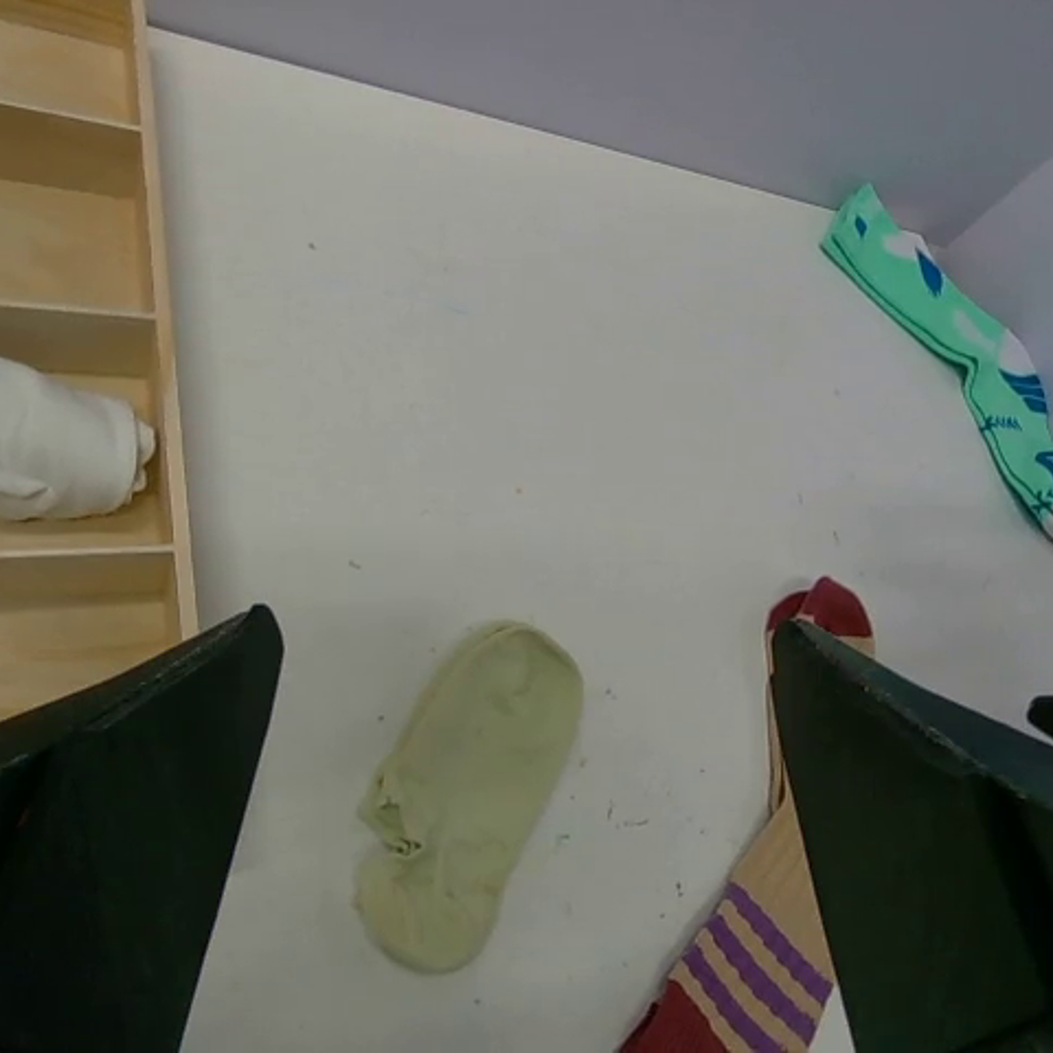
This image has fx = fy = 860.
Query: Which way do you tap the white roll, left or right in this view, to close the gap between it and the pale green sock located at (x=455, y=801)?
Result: Right
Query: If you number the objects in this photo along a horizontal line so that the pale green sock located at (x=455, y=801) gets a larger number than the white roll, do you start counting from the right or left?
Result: Left
